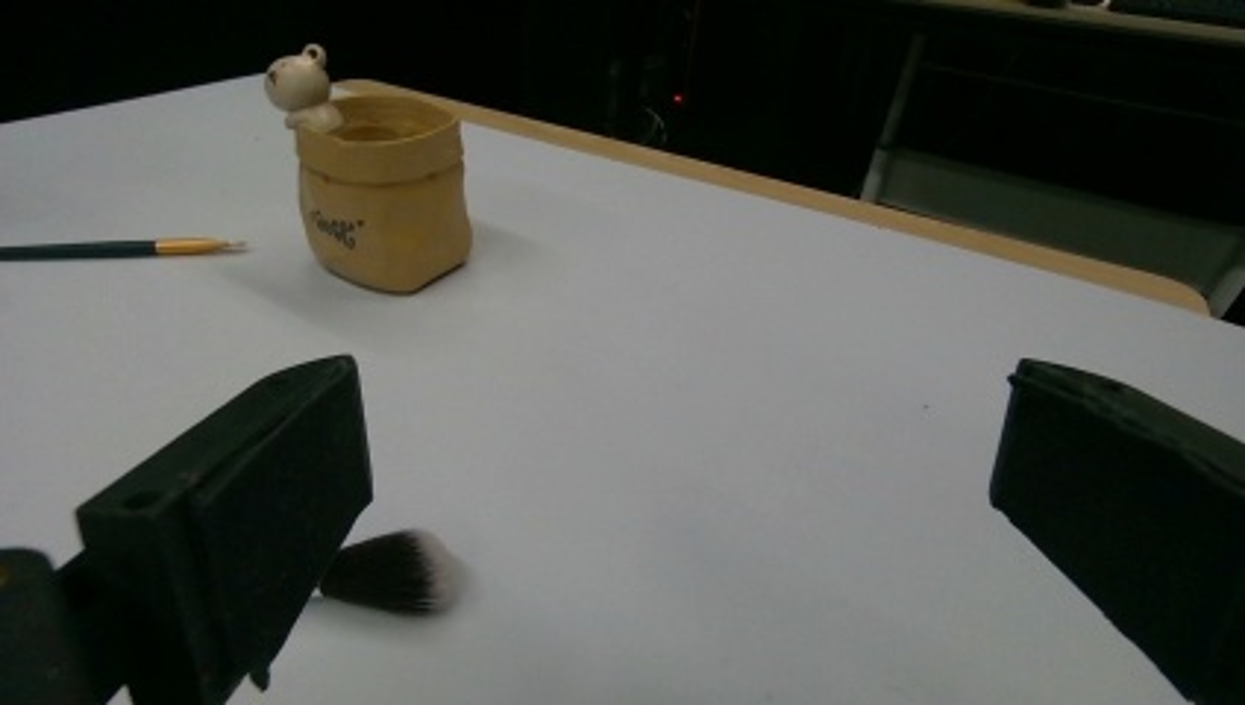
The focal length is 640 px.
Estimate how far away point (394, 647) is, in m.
0.172
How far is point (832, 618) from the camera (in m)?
0.185
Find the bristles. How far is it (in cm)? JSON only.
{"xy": [394, 571], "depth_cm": 17.3}
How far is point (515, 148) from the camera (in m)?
0.497
